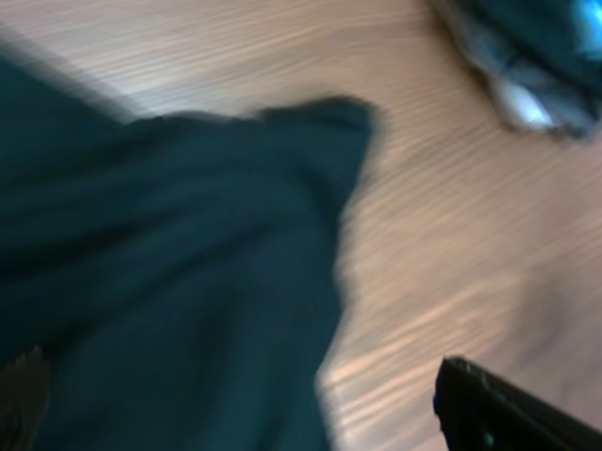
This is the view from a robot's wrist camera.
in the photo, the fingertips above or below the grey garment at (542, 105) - Below
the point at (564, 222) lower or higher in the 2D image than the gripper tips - Higher
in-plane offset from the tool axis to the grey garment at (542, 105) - Right by 233 millimetres / up by 18 millimetres
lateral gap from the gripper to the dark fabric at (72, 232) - Left by 95 millimetres
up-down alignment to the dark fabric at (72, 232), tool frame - Down by 30 millimetres
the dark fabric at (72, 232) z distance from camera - 226 millimetres
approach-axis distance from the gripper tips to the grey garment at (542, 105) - 255 millimetres
